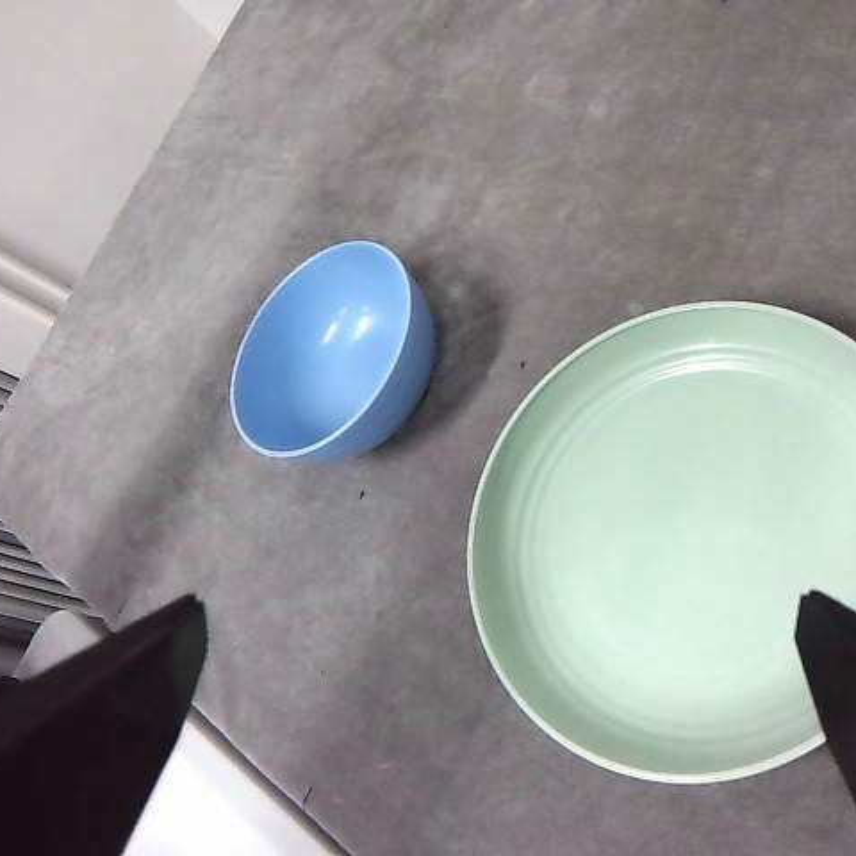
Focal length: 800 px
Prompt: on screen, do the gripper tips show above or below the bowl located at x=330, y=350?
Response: below

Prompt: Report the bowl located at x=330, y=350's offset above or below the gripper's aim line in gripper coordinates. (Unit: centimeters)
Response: 6.8 down

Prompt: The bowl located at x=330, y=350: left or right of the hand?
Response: left

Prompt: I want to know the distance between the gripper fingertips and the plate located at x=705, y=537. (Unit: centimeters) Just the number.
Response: 23.4

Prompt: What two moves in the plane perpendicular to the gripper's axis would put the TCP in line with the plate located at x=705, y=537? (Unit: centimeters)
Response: 8.6 right, then 9.5 down

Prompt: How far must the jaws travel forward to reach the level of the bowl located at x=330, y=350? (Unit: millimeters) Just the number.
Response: 389

